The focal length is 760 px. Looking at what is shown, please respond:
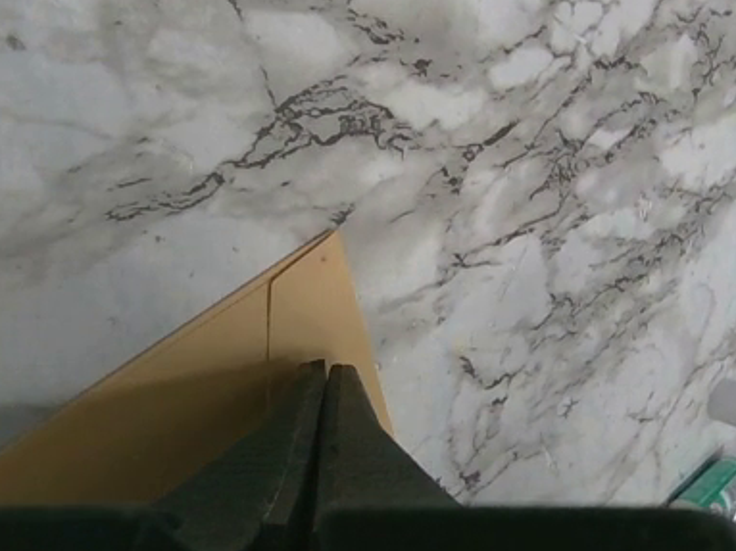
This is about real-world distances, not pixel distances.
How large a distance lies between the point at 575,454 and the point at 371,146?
0.486ft

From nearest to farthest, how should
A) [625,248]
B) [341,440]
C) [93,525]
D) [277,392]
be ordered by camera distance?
[93,525] < [341,440] < [277,392] < [625,248]

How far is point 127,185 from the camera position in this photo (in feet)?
0.382

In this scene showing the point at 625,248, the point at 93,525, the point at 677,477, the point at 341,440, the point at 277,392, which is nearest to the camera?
the point at 93,525

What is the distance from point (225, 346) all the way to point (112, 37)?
0.057 m

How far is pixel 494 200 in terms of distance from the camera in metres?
0.185

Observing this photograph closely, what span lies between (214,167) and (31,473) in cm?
5.7

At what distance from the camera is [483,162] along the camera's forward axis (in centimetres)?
17.7

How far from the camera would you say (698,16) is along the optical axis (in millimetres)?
237

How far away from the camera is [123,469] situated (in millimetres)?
130

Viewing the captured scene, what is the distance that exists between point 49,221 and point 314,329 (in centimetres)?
5.9

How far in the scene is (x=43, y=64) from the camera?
4.07 inches

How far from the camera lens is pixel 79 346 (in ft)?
0.384

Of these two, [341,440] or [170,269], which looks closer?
[341,440]

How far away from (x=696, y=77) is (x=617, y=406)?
11.4cm

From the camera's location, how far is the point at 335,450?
0.098m

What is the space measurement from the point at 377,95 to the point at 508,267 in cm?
6.7

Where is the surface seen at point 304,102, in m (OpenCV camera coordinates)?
(-0.012, -0.031, 0.137)

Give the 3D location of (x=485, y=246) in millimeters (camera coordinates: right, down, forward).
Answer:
(29, -7, 186)

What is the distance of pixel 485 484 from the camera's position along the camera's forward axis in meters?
0.214

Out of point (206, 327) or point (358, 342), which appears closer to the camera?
point (206, 327)

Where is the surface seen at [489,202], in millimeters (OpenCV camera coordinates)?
(29, -18, 183)

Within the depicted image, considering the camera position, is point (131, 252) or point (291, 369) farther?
point (291, 369)
